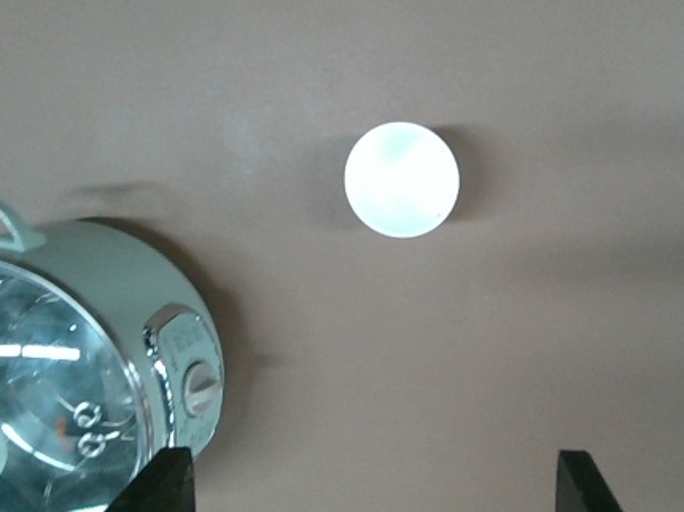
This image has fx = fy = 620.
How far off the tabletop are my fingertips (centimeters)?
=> 34.5 cm.
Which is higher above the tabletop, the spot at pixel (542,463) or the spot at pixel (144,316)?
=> The spot at pixel (144,316).
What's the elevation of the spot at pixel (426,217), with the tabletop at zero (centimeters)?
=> 7.9 cm.
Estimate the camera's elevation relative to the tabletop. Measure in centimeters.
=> 49.3 cm.
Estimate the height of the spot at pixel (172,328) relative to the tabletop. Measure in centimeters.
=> 8.9 cm.
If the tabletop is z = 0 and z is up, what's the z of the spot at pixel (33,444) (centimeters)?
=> 8.0 cm.
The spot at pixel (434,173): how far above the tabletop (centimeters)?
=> 7.7 cm.
